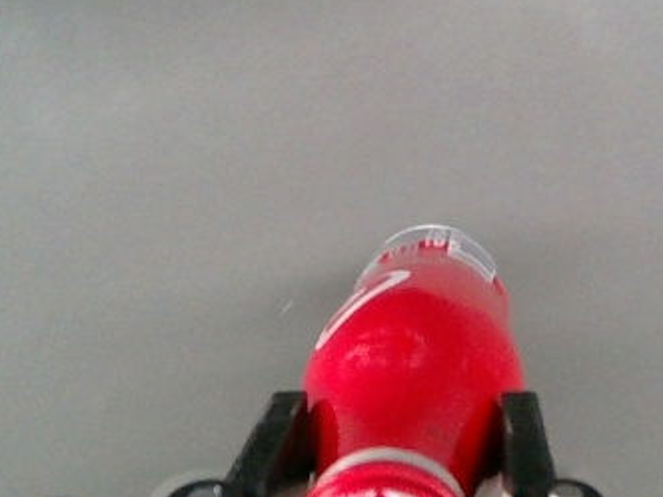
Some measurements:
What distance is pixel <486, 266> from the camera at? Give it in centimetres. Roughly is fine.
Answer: About 23 cm.
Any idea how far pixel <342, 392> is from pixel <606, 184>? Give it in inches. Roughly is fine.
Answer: It comes to 15 in.
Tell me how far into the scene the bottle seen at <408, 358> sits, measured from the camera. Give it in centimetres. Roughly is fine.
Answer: 14 cm.
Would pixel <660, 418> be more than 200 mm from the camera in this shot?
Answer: Yes.
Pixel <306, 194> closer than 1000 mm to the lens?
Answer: Yes.
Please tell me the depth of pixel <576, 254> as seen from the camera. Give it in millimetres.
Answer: It's 476 mm away.
